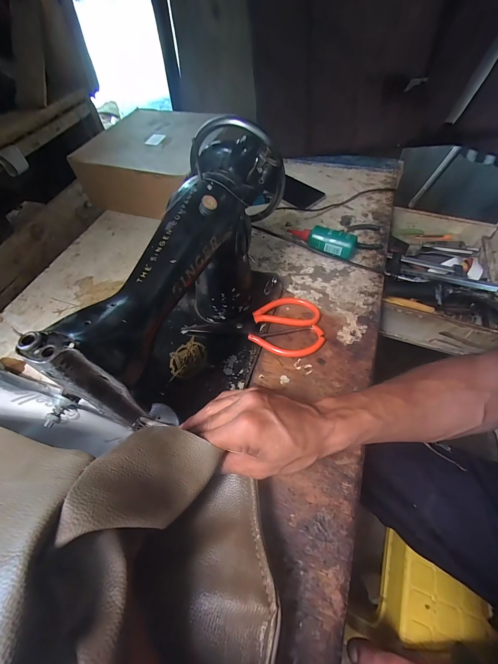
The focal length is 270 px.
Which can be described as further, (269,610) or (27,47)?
(27,47)

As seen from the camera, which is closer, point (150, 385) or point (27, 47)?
point (150, 385)

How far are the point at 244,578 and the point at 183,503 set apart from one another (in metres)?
0.076

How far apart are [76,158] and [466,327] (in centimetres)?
77.5

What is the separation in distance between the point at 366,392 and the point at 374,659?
402 mm

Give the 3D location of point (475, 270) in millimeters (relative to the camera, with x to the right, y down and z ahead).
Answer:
(480, -131, 583)

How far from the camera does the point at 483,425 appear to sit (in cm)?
28.3

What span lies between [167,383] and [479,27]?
904 millimetres

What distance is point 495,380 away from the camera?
0.280 m

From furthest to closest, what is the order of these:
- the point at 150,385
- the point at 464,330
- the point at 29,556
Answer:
the point at 464,330 > the point at 150,385 > the point at 29,556

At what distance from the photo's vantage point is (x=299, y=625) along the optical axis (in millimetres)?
232

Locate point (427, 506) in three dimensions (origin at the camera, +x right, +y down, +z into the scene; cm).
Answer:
(26.2, 25.5, 40.2)

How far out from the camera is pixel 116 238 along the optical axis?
1.770ft

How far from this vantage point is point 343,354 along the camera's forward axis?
377mm

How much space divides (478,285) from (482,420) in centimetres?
34.4

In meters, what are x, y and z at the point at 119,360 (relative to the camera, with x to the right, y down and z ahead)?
(-0.095, 0.021, 0.201)

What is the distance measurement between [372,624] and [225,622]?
0.441 m

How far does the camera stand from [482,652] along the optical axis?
0.377 metres

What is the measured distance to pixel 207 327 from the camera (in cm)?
41.1

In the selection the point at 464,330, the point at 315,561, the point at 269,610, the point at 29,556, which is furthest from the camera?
the point at 464,330

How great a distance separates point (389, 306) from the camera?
0.503 meters

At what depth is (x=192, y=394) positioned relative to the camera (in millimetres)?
358
